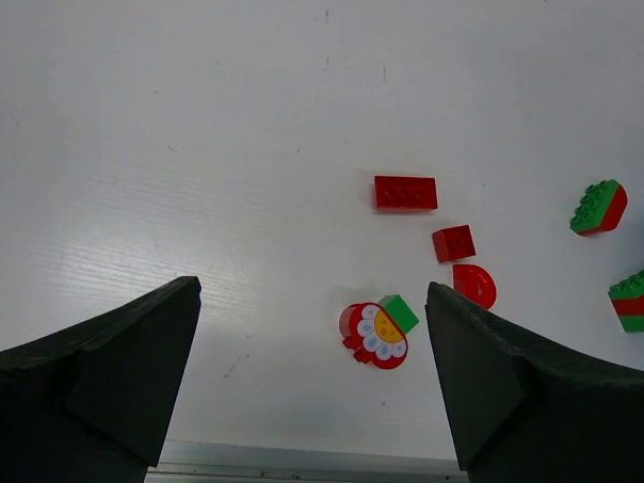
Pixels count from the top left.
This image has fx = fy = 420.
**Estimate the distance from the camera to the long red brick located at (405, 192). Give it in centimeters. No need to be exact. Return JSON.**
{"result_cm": 41}

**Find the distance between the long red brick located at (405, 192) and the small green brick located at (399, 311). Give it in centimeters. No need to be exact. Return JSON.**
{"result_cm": 12}

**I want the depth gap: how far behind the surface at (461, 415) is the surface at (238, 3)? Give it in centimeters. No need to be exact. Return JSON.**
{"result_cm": 31}

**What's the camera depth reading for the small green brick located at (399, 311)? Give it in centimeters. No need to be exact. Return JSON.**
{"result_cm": 37}

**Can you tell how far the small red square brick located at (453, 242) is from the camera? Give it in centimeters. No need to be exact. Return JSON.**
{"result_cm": 41}

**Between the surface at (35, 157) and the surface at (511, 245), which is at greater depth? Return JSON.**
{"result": "surface at (511, 245)"}

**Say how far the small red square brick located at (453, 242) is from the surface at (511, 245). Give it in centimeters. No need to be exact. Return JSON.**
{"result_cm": 8}

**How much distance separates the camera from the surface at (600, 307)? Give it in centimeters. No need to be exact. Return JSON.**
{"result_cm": 46}

